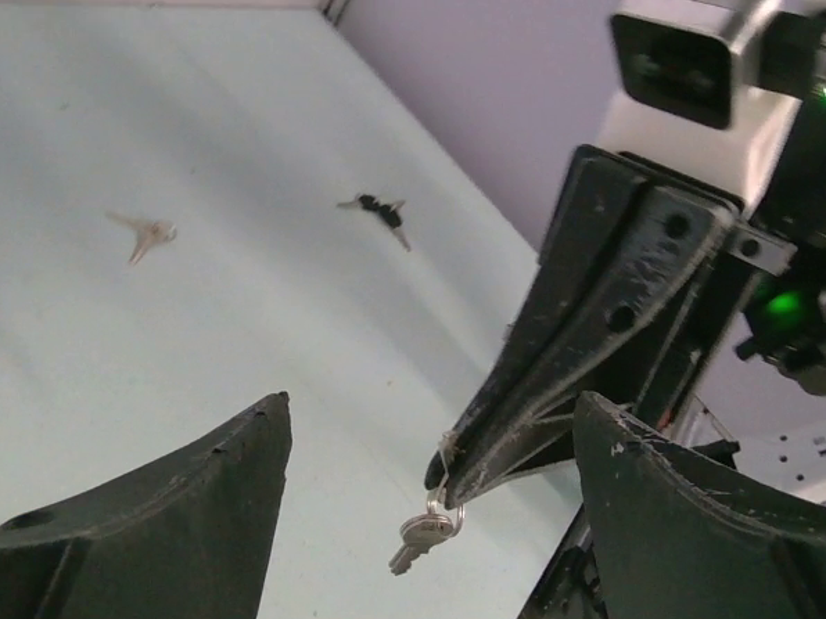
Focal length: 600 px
From the end effector fingertips to the key at pixel [426, 529] it is 2.8 inches.
